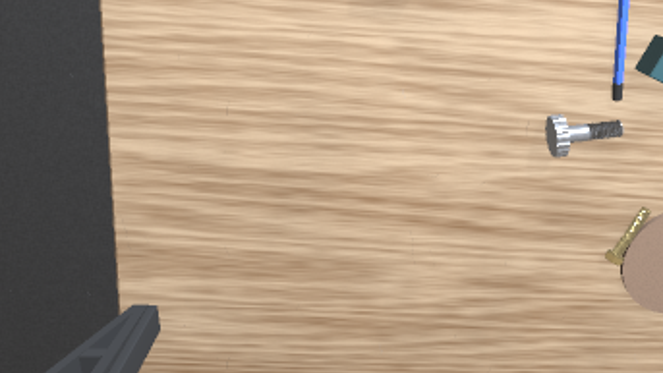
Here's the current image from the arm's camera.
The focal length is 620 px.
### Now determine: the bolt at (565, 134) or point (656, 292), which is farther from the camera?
Point (656, 292) is more distant.

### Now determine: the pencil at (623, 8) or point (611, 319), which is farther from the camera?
Point (611, 319) is more distant.

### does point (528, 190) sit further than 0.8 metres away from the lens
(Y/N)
N

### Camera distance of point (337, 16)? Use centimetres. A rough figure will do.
That's 40 centimetres.

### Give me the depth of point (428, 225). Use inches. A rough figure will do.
Somewhere near 18 inches.

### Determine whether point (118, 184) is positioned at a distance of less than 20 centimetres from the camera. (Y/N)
N

